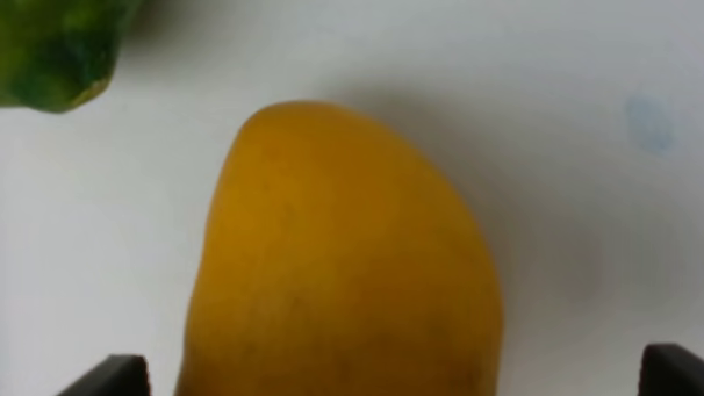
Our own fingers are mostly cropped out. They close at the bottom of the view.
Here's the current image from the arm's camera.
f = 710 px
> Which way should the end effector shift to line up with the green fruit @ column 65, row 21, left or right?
Easy: left.
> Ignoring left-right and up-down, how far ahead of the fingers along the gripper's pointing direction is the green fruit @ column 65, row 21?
26mm forward.
